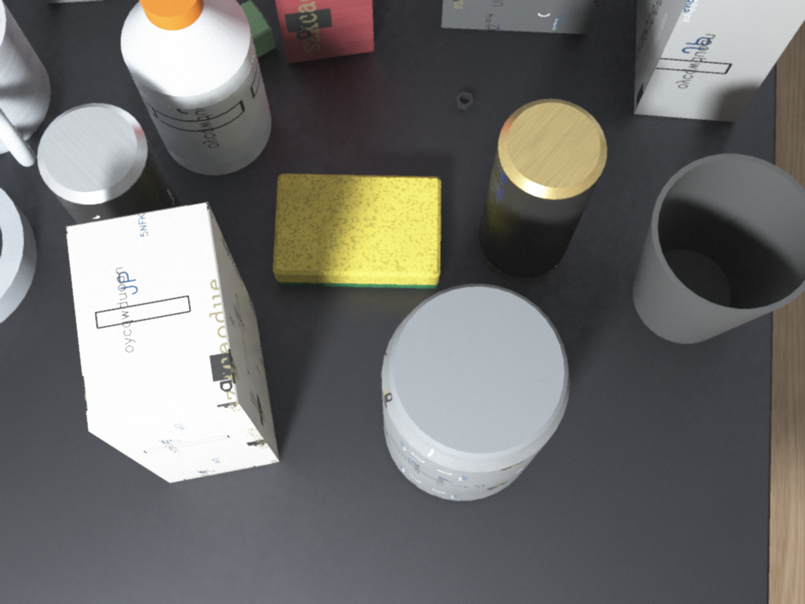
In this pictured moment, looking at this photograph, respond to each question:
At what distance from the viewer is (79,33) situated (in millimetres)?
693

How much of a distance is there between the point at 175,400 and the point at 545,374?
16.1cm

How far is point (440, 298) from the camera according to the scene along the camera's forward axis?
495 millimetres

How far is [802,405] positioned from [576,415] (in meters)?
0.749

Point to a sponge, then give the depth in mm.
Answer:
(358, 230), 630 mm

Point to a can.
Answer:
(102, 165)

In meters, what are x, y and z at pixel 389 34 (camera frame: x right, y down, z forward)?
(-0.008, -0.170, 0.694)

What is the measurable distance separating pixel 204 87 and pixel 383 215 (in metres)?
0.129

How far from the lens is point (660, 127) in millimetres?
677

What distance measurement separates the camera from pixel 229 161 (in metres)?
0.651

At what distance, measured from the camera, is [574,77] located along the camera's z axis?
0.686m

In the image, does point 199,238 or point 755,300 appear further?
point 755,300

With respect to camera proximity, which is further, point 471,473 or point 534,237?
point 534,237

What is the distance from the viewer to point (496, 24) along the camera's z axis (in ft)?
2.258

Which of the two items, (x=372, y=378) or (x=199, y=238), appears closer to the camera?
(x=199, y=238)

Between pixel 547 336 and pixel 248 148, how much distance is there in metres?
0.248

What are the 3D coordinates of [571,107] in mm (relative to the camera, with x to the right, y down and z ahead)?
(82, -95, 532)

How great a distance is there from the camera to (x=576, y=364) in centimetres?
63.3

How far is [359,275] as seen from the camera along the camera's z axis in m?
0.624
